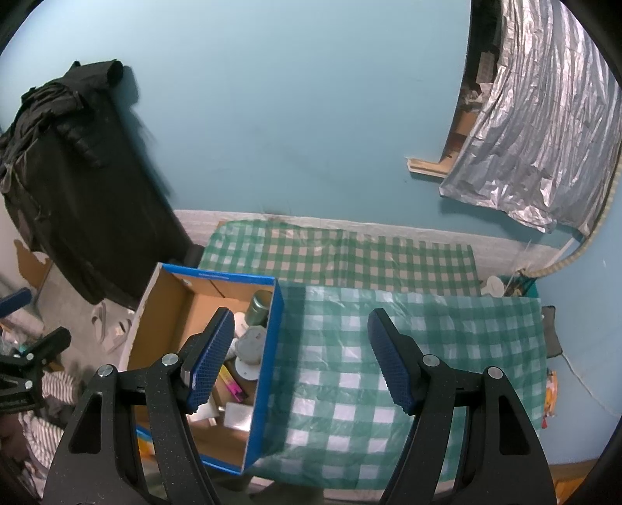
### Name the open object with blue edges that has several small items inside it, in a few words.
A cardboard box

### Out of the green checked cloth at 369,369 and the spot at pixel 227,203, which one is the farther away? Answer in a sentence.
The spot at pixel 227,203 is farther.

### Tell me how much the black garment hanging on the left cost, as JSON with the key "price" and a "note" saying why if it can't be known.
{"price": null, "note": "The photo doesn't show what the garment cost."}

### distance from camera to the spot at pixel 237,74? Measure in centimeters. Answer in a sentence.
The spot at pixel 237,74 sits about 51.4 cm away.

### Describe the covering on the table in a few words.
Green and white checked cloth

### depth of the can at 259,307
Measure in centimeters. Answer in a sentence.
Its depth is about 37.7 cm.

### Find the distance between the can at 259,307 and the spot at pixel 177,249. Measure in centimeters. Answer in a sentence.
It's about 98.7 cm.

